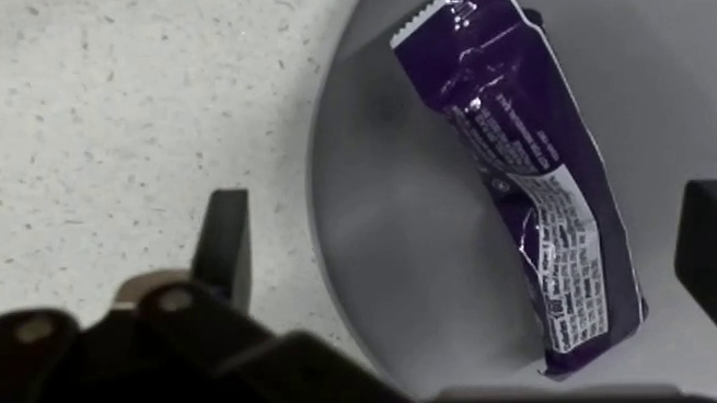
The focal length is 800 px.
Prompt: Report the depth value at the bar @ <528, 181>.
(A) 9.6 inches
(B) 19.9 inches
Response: A

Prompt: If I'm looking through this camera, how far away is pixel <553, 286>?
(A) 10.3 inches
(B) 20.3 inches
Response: A

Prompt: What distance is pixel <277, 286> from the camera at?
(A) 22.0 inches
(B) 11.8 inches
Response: B

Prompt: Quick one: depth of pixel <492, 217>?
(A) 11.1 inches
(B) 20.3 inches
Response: A

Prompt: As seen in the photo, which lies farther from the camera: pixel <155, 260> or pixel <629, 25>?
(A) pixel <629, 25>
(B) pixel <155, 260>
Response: B

